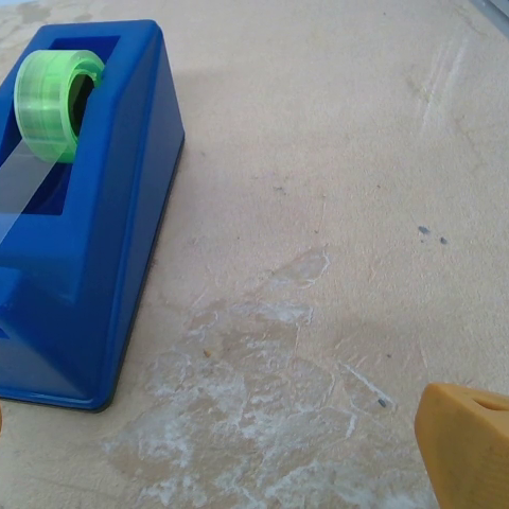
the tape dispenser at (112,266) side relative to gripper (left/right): left
